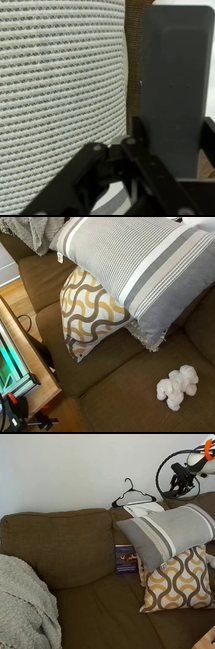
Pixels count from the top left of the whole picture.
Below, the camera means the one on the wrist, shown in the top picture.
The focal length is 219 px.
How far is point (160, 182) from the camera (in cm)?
8.5
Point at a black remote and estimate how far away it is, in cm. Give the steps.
Location: (177, 74)
Opposite edges: (141, 87), (206, 93)
Size in the image = sqrt((206 - 141)**2 + (93 - 87)**2) = 65 px
True size ~ 4.3 cm
Depth = focal length * true size / size in the image = 219 * 4.3 / 65 = 14.5 cm
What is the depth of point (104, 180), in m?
0.12
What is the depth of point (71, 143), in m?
0.23
